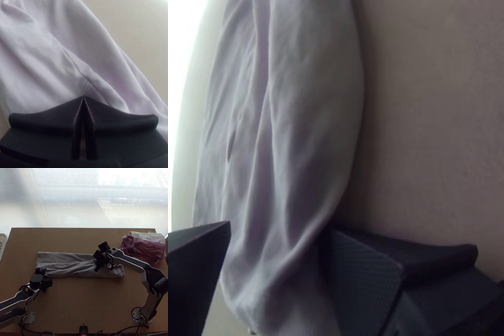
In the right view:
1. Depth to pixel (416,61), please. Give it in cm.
7.8 cm
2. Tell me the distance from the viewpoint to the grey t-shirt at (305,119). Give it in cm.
9.5 cm
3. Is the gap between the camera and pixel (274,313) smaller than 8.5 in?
yes
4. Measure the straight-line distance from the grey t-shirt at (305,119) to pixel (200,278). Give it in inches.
3.2 in
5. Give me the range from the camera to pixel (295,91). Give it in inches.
3.7 in
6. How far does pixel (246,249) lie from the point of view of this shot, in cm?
11.7 cm
